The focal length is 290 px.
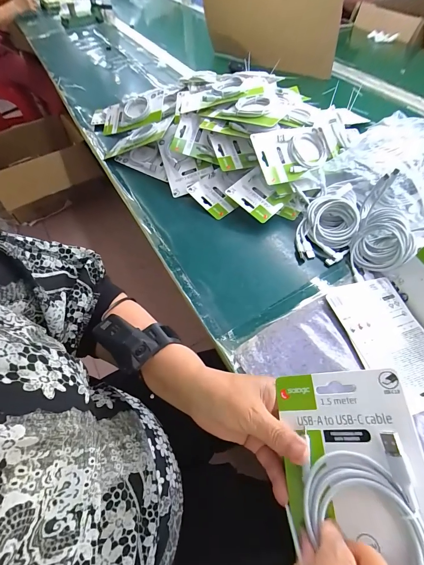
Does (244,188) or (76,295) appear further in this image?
(244,188)

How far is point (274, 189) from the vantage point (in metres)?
0.55

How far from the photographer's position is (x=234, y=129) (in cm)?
57.0

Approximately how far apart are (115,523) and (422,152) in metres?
0.68

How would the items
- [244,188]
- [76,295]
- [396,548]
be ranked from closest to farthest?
[396,548], [76,295], [244,188]

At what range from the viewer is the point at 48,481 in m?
0.18

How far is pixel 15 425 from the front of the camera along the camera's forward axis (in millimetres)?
169

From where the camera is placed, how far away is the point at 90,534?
20.3cm

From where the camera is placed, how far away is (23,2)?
1.62m

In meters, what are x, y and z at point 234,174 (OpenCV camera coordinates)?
(0.044, -0.218, 0.581)

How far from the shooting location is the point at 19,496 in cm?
16.0

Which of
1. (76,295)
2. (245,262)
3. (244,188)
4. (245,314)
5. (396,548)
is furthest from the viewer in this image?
(244,188)

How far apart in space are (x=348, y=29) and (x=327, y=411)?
168.5 centimetres

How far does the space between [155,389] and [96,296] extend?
0.12 metres

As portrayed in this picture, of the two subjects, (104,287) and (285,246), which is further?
(285,246)

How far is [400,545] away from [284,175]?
1.653 ft

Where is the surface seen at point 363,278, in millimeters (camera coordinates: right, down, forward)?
(244, -6, 463)

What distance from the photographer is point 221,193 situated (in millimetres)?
592

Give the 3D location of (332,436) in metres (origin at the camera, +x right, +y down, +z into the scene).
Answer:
(0.098, 0.125, 0.234)

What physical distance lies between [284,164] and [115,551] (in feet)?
1.88

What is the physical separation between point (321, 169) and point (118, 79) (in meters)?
1.10

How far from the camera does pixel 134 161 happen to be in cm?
68.5
